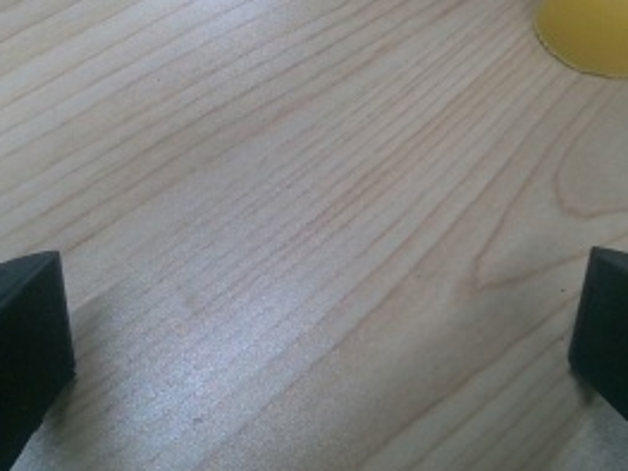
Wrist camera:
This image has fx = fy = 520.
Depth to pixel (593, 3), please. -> approx. 5.0 in
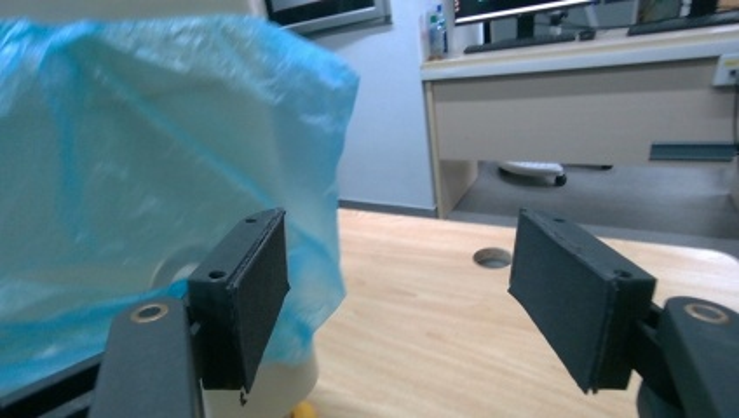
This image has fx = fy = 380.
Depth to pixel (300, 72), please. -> approx. 6.8 in
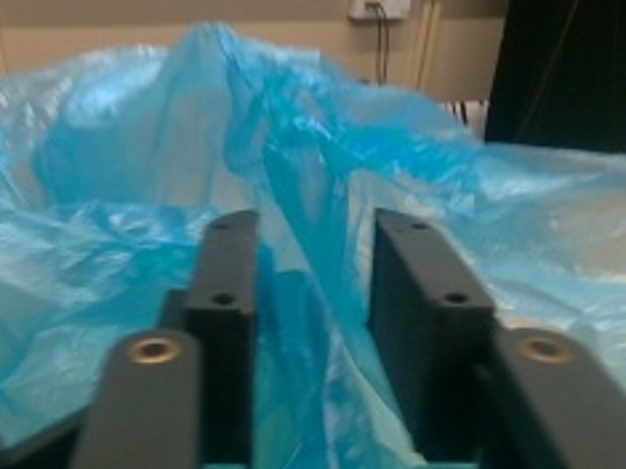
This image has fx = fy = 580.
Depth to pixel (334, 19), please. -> approx. 61.0 in
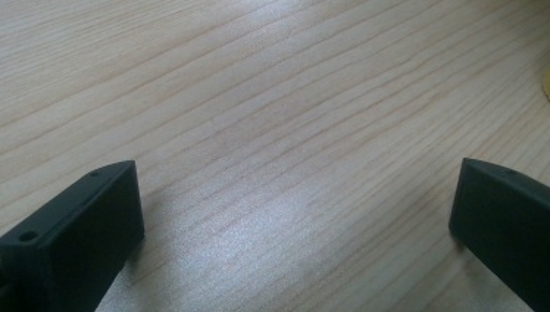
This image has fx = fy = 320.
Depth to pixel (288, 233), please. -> approx. 3.9 in
